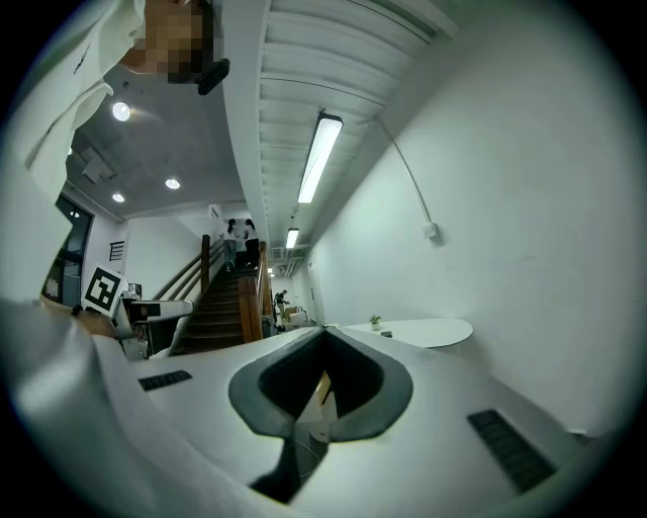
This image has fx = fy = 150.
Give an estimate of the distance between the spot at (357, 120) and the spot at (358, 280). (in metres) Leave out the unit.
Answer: 1.88
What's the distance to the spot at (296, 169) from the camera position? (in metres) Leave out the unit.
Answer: 1.86
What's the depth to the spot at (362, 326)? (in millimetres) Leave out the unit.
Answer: 1163
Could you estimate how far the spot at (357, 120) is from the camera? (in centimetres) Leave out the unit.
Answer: 125
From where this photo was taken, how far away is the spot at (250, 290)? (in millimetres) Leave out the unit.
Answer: 1338
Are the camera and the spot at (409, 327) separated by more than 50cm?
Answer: yep
